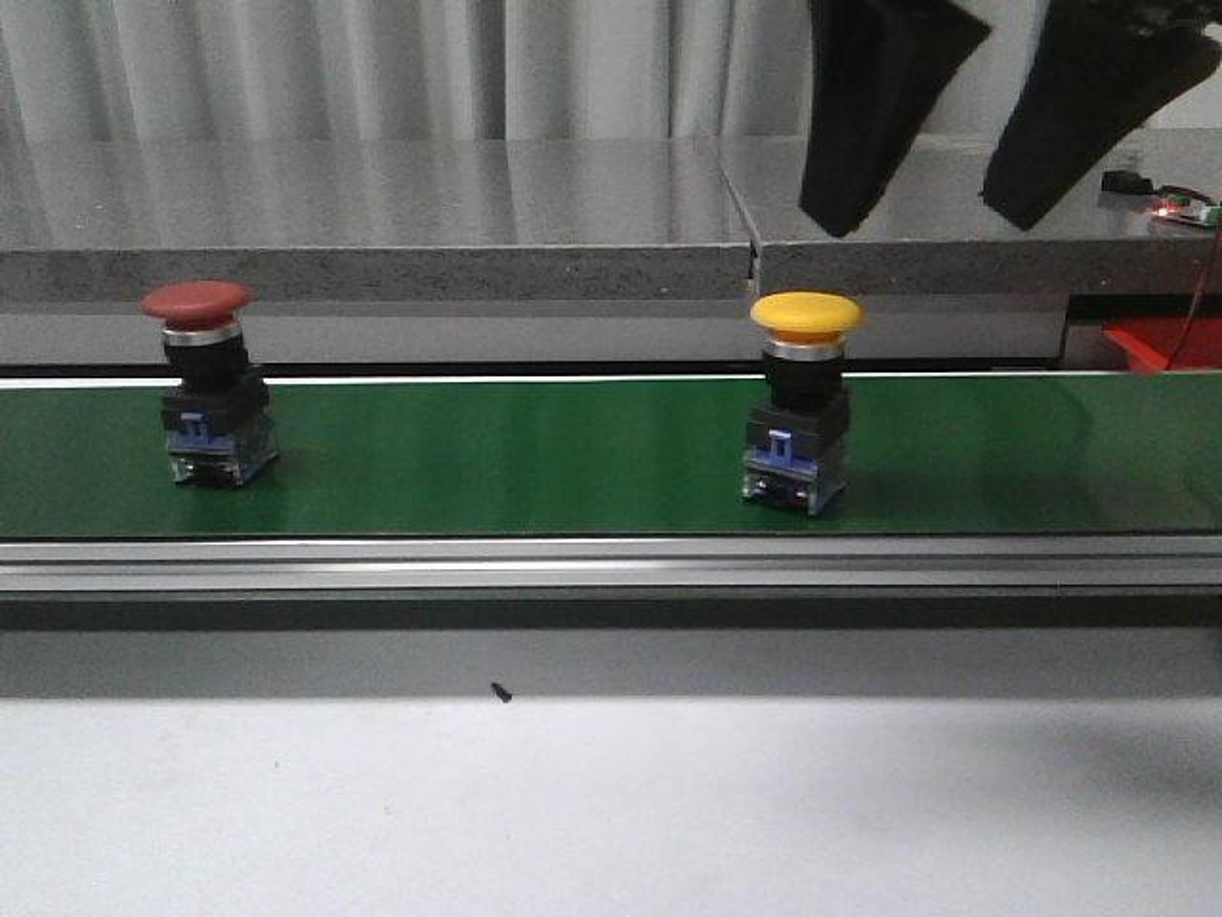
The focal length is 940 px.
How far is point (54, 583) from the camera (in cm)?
35.2
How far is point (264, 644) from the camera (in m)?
0.394
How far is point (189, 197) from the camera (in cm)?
131.7
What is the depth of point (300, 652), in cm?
38.9
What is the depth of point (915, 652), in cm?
38.2
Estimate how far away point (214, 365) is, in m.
0.372
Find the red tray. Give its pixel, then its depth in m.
(1142, 337), 0.662 m
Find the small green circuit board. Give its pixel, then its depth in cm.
(1171, 199), 66.1 cm
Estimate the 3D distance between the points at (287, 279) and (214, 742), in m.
0.400
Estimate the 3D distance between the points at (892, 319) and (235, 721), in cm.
51.0
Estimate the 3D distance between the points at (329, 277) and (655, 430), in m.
0.341
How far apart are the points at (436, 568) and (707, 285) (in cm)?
36.4
